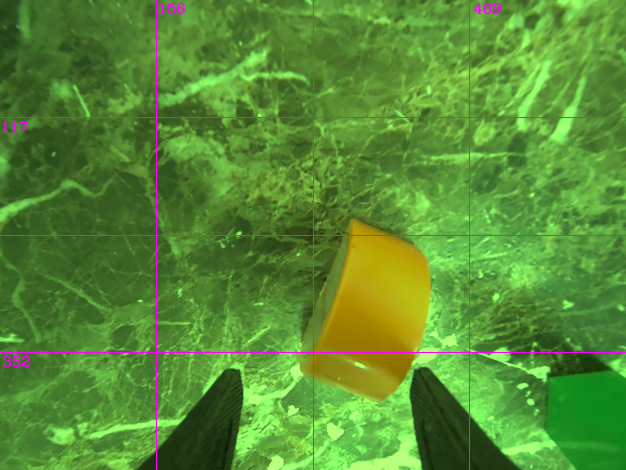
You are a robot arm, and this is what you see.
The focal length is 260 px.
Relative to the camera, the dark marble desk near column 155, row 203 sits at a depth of 12 cm.
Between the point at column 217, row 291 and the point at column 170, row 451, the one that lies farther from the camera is the point at column 217, row 291.
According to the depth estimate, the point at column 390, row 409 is 13 cm from the camera.
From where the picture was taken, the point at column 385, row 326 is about 9 cm away.
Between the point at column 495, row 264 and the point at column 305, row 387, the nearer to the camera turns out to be the point at column 495, row 264.
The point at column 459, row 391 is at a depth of 13 cm.
